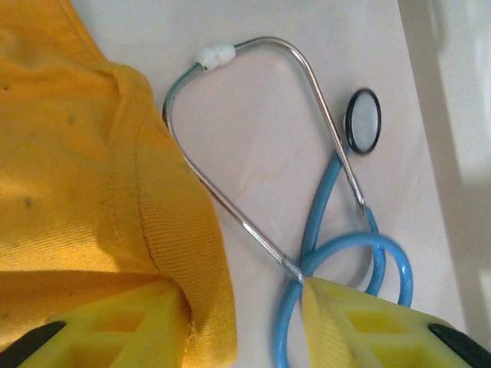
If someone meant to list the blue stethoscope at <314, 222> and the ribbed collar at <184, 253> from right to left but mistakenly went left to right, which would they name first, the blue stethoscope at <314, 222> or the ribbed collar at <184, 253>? the ribbed collar
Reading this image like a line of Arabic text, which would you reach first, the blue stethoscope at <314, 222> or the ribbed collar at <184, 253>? the blue stethoscope
